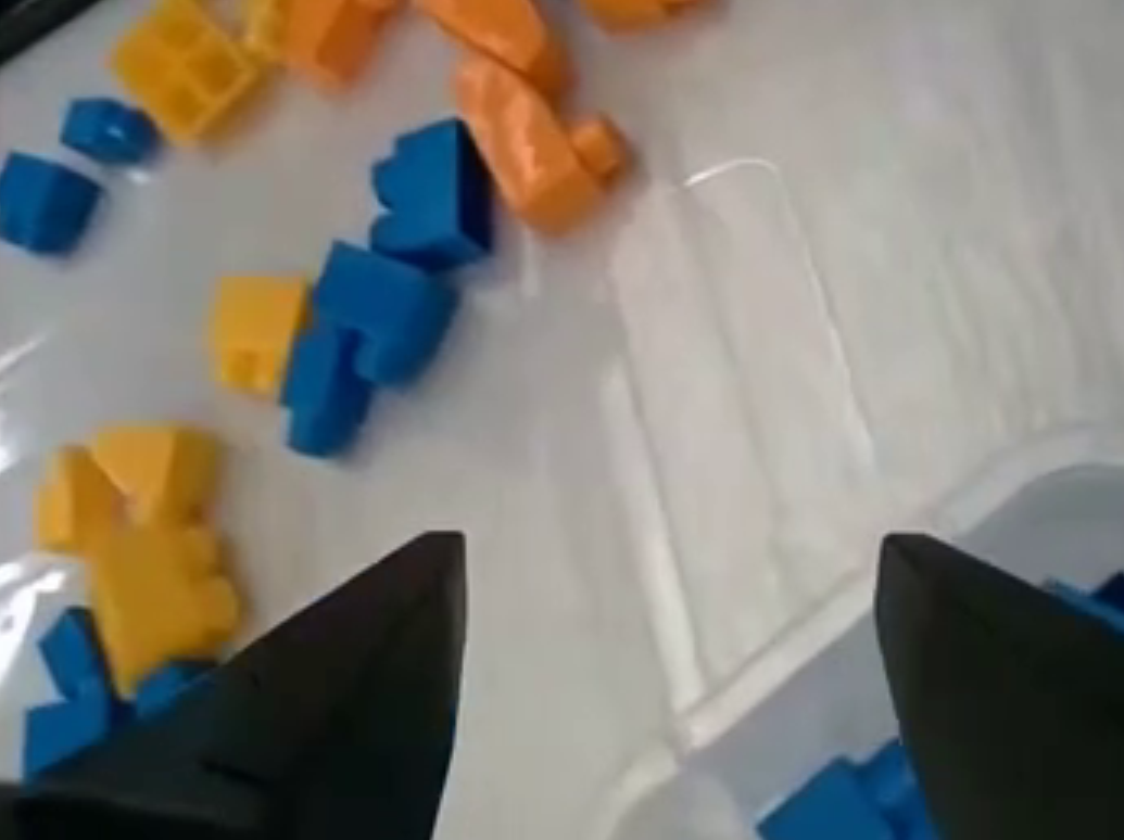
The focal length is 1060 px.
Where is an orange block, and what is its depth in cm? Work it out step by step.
Location: (552, 164)
Edges: (502, 194), (550, 101)
Size in pixels = sqrt((550 - 502)^2 + (194 - 101)^2) = 105 px
True size: about 4.8 cm
Depth = focal length * true size / size in pixels = 1060 * 4.8 / 105 = 48.5 cm
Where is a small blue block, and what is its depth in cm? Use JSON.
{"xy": [829, 835], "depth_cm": 32.1}
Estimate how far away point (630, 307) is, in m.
0.473
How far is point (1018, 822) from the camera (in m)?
0.078
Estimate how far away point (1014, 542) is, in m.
0.375
